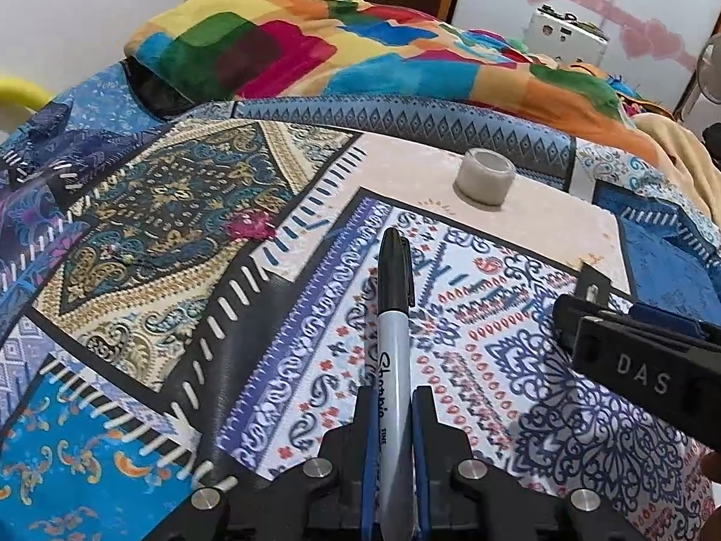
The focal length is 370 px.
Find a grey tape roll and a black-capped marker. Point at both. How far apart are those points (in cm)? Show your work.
Grey tape roll: at (484, 177), depth ≈ 21.3 cm
Black-capped marker: at (395, 352), depth ≈ 12.5 cm
Gap across the image ≈ 11.0 cm
Depth gap = 21.3 - 12.5 = 8.8 cm
Straight-line distance = √(gap across the image² + depth gap²) = √(11.0² + 8.8²) = 14.1 cm
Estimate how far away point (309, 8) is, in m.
0.427
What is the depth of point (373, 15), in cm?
56.4
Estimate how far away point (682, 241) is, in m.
0.289
